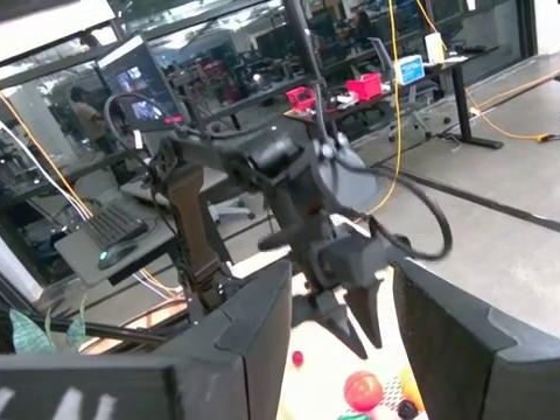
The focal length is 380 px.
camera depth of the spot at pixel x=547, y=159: 2.6 m.
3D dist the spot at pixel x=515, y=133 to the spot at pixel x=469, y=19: 2.1 m.
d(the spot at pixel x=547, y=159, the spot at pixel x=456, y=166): 0.6 m.
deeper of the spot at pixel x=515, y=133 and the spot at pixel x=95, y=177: The spot at pixel x=95, y=177.
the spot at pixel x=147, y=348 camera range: 0.8 m.
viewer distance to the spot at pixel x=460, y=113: 3.2 m.
